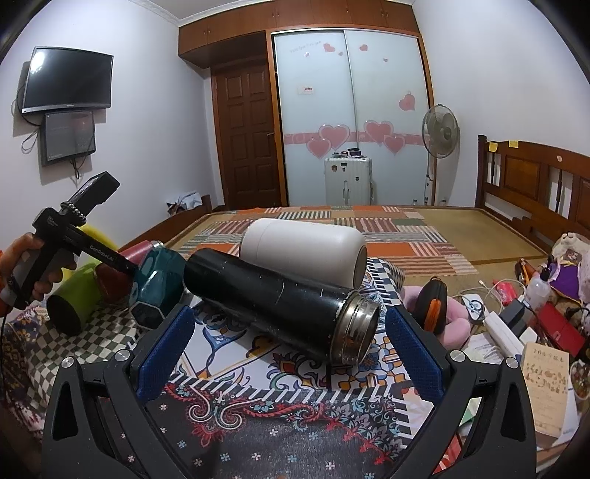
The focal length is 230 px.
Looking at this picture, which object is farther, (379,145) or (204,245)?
(379,145)

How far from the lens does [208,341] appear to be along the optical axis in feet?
0.665

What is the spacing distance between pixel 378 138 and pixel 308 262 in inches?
81.93

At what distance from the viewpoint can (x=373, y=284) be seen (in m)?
0.271

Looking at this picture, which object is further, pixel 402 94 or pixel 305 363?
pixel 402 94

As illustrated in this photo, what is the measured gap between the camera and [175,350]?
0.279 ft

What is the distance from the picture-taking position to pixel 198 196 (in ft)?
6.651

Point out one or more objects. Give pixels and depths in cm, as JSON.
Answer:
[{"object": "black flask", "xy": [280, 300], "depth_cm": 16.9}, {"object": "red flask", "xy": [135, 252], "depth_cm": 26.8}, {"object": "teal cup", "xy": [159, 286], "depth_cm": 21.2}]

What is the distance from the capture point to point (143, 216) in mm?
1557

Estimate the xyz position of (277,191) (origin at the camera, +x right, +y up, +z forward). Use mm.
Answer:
(-131, 662, 2784)

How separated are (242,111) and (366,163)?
176.0cm

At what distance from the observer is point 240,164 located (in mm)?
2727

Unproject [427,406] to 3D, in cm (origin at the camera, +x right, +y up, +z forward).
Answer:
(10.1, -11.8, 11.0)

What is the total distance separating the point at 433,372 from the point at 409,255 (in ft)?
2.438

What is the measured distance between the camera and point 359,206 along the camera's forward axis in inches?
51.51

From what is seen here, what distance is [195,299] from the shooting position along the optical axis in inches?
10.85

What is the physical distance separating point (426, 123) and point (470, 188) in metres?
0.595

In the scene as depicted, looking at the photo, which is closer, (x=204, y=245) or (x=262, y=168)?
(x=204, y=245)
